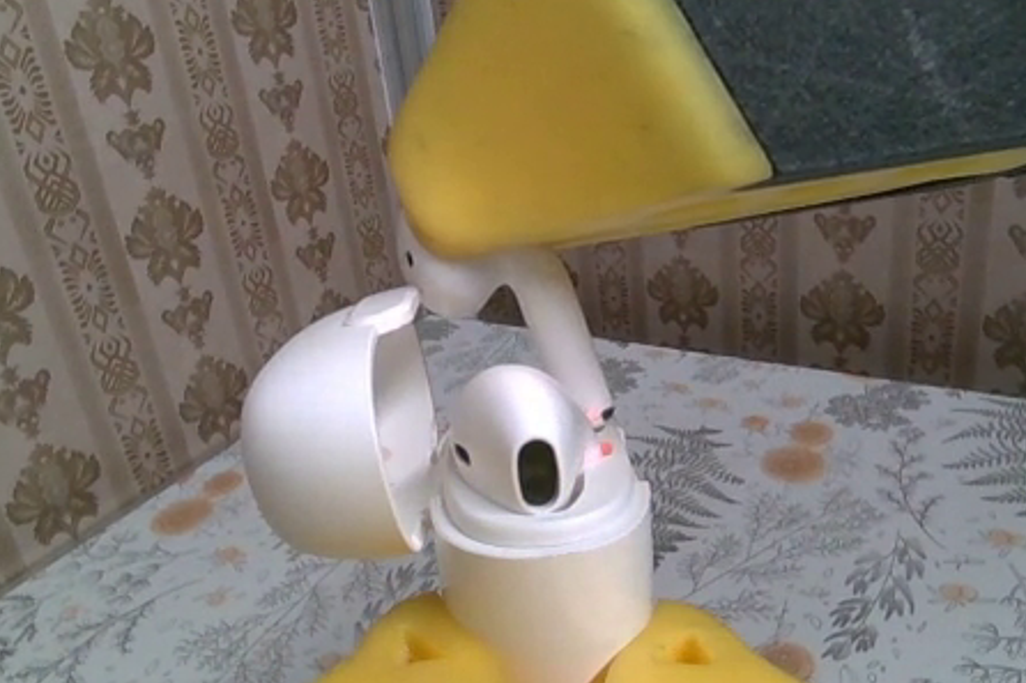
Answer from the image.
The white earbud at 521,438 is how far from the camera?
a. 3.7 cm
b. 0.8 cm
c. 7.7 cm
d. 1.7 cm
c. 7.7 cm
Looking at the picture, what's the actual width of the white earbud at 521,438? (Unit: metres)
0.014 m
